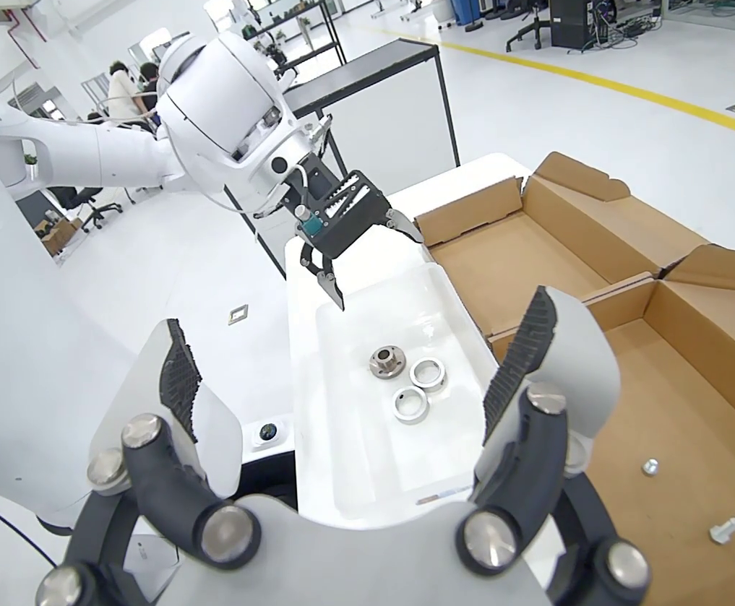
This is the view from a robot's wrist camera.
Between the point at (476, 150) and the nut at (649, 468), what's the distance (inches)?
93.3 in.
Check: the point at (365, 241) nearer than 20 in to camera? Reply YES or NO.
NO.
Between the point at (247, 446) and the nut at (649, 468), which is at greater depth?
The point at (247, 446).
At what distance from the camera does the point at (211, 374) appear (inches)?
65.9 in.
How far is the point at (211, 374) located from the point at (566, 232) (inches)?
64.1 in.
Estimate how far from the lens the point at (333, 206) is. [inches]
10.8 in.
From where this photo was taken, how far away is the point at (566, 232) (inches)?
22.1 in.
